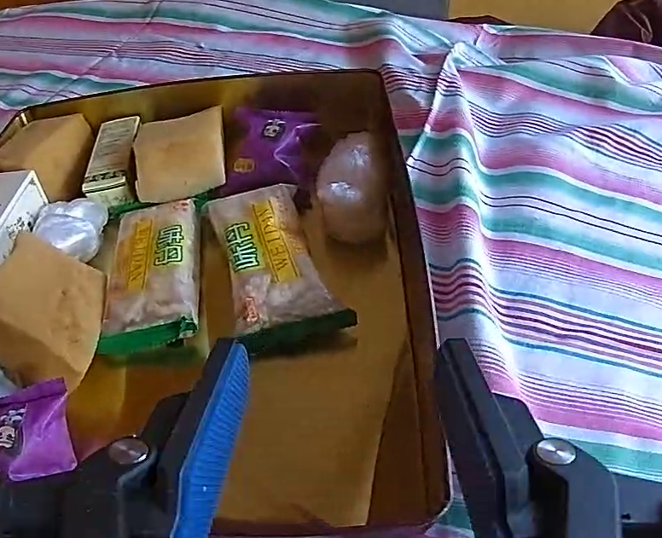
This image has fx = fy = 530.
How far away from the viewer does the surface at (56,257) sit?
Roughly 9.5 inches from the viewpoint.
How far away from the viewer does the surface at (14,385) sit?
Roughly 8.4 inches from the viewpoint.
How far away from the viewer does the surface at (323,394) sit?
Roughly 9.5 inches from the viewpoint.
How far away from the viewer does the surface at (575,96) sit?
Roughly 15.2 inches from the viewpoint.
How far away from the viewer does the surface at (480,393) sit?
Roughly 3.9 inches from the viewpoint.
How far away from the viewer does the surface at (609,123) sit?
Roughly 14.2 inches from the viewpoint.
